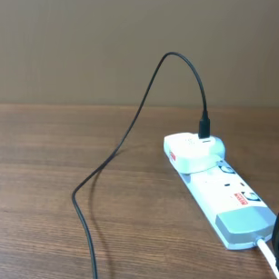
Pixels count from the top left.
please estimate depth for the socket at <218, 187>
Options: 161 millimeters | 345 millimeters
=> 345 millimeters
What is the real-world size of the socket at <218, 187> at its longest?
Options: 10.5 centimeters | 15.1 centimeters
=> 15.1 centimeters
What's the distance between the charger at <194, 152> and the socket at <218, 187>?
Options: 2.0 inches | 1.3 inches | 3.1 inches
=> 2.0 inches
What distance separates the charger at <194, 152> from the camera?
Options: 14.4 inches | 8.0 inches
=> 14.4 inches
